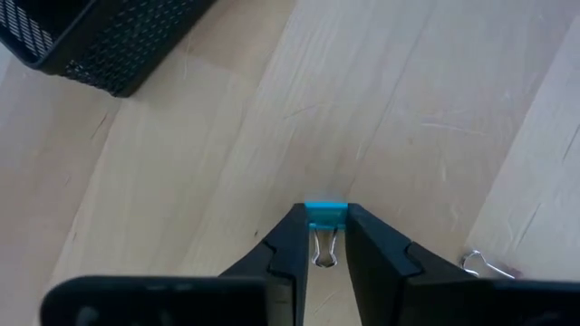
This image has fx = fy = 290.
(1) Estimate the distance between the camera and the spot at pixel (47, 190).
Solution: 4.2 inches
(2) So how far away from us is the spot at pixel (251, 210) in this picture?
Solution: 4.1 inches
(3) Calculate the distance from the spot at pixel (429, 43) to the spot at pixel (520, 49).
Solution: 1.2 inches
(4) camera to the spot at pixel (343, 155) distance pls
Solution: 4.0 inches
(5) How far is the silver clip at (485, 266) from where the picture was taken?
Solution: 4.0 inches
